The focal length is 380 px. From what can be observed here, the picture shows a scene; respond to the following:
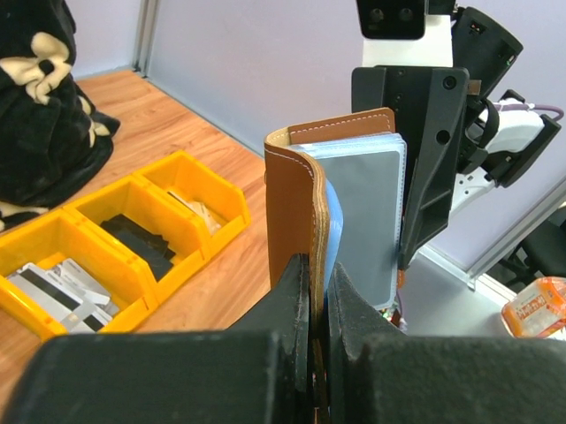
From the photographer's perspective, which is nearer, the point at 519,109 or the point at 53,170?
the point at 519,109

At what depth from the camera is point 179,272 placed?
577 millimetres

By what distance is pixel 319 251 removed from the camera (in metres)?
0.103

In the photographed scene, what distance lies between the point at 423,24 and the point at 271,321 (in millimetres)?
213

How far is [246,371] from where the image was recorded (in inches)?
1.30

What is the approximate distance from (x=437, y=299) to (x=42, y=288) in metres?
0.718

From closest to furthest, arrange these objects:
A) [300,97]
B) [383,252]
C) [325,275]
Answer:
[325,275]
[383,252]
[300,97]

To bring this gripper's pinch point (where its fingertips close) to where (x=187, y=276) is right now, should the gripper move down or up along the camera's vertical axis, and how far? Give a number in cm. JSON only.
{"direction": "down", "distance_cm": 7.7}

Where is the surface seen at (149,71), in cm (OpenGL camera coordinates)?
(-35.6, 37.7, -106.8)

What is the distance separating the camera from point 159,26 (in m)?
0.985

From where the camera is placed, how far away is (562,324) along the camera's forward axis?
0.732 m

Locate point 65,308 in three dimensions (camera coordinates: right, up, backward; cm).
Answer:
(-27.2, -12.2, -50.5)

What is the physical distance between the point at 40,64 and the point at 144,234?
0.270 m

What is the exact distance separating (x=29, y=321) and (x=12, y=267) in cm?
9.4

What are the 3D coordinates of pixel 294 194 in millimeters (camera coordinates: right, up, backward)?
(5, 6, -141)

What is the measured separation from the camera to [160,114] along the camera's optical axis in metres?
0.913

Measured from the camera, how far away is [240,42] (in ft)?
3.005

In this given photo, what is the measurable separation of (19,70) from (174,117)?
0.432 metres

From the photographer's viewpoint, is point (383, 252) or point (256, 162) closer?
point (383, 252)

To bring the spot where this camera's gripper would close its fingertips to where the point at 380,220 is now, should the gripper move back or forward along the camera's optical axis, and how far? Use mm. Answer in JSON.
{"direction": "forward", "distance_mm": 37}

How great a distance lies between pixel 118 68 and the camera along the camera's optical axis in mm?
1004

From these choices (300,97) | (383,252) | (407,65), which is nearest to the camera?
(383,252)

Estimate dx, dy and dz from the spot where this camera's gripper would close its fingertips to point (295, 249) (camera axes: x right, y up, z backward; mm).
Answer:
(-10, 6, 3)

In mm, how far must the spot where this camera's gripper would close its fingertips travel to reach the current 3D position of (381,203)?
53

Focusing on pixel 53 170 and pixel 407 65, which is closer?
pixel 407 65

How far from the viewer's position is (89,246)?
0.532m

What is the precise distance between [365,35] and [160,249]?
49.0 centimetres
